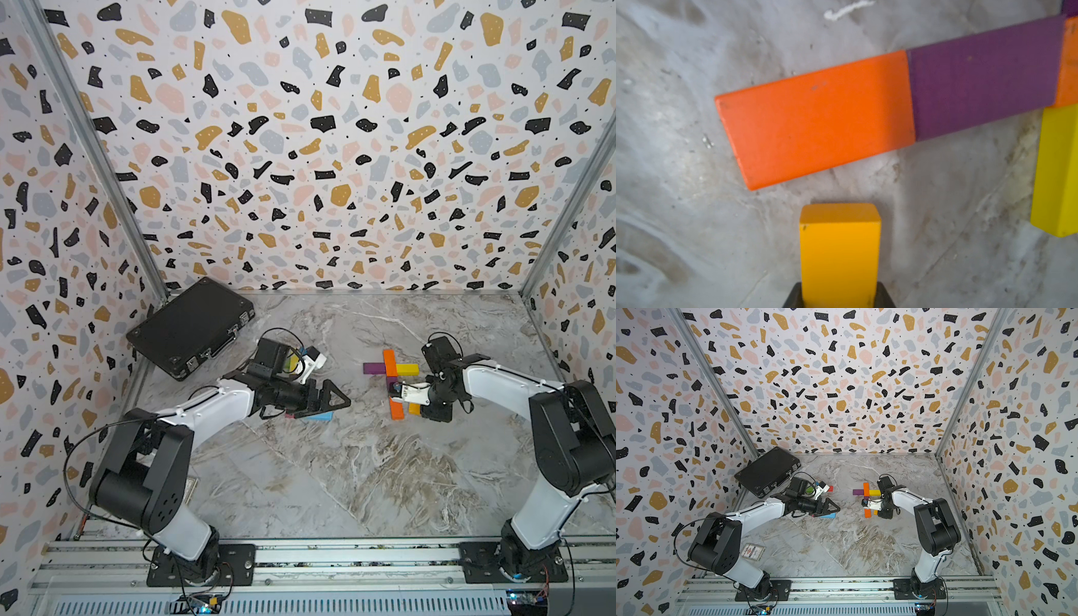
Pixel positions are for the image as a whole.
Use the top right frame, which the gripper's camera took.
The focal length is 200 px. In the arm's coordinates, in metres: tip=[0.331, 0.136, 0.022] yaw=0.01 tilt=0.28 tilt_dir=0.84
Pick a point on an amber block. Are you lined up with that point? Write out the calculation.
Amber block: at (839, 264)
Spot straight below the gripper: (840, 292)
Offset right in the image: about -0.003 m
Offset up in the image: about 0.025 m
Image right, in the arm's axes = (cos(yaw), sin(yaw)) = (cos(0.01), sin(0.01)) = (1.000, 0.010)
Image up, in the arm's axes = (-sin(yaw), cos(yaw)) = (-0.010, 1.000)
Move = offset right * image right + offset up * image up = -0.003 * (1.000, 0.010) + 0.025 * (-0.010, 1.000) = (-0.003, 0.025) m
Goal = tip + move = (0.331, 0.136) + (-0.003, 0.025) = (0.328, 0.161) m
Length of the move = sqrt((-0.003)^2 + 0.025^2) = 0.025 m
Lined up (within 0.02 m)? 0.025 >= 0.02, so no
